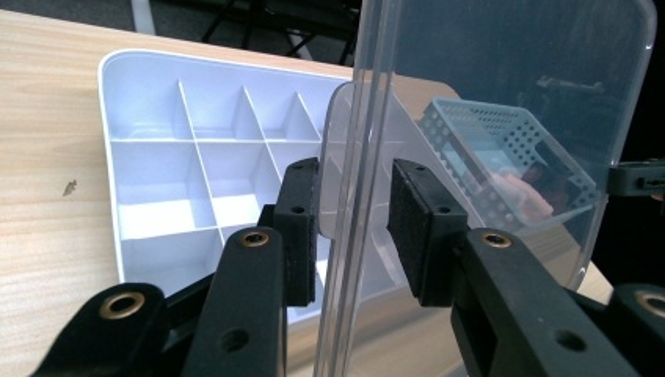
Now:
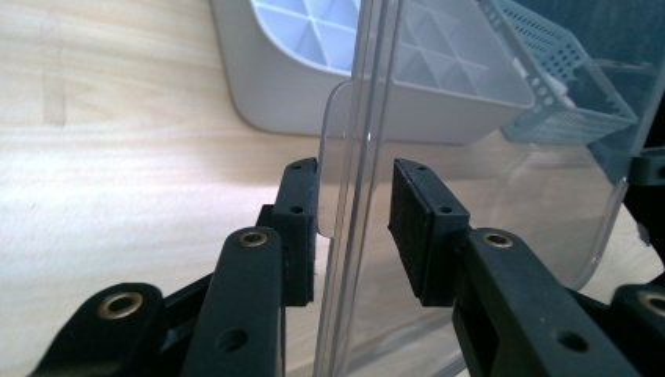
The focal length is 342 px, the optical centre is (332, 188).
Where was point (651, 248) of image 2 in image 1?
hidden
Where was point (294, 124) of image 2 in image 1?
hidden
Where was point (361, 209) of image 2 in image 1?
moved
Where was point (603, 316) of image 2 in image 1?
on the gripper
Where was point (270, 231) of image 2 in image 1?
on the gripper
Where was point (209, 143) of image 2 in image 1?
out of view
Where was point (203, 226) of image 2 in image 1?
out of view
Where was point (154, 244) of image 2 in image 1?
out of view
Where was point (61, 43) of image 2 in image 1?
out of view
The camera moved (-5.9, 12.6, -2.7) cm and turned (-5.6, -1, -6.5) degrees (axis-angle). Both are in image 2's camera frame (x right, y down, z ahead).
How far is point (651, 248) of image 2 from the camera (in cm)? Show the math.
Match in image 1: hidden, so can't triangulate
Depth by eye ≈ 56.6 cm
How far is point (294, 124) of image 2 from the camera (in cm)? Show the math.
Match in image 1: hidden, so can't triangulate
Depth by eye ≈ 25.6 cm
